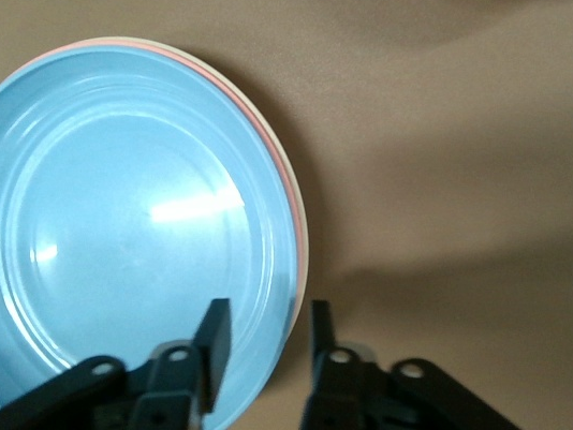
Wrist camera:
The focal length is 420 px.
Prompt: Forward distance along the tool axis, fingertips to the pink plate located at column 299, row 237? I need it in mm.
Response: Approximately 28 millimetres.

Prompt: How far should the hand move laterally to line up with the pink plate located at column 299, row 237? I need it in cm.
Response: 1.2 centimetres to the right to line up with the pink plate located at column 299, row 237.

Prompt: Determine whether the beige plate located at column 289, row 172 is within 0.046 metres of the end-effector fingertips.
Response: no

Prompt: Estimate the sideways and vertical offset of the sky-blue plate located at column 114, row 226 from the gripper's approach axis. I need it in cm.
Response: The sideways and vertical offset from the gripper's axis to the sky-blue plate located at column 114, row 226 is 9.2 centimetres to the left and 2.2 centimetres up.

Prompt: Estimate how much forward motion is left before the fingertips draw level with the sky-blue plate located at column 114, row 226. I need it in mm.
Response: 72 millimetres or so.

